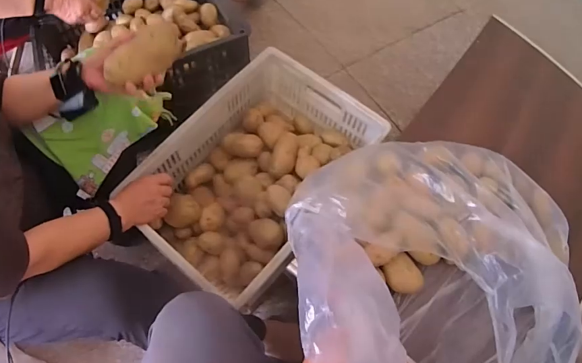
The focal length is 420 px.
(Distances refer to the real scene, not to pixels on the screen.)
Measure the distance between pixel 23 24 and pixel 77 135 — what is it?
2.417ft

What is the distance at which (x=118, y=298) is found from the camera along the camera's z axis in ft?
1.666

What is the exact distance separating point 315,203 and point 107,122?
396 millimetres

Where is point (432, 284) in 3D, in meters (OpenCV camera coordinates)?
(0.251, 0.174, 0.681)

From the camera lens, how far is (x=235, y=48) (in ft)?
2.966

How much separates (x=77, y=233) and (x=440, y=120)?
2.419ft

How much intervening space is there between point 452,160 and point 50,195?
756 millimetres

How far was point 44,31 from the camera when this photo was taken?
891 mm

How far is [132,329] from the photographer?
1.654 ft

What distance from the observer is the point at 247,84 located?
0.888m

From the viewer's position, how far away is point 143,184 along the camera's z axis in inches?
27.27

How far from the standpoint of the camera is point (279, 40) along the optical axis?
4.121ft

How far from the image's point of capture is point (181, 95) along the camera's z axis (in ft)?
3.081

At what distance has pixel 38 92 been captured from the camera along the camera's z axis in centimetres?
57.2

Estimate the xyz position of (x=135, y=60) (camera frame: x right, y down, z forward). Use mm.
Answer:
(-226, -184, 568)

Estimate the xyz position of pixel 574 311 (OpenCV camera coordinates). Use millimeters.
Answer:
(469, 197, 533)
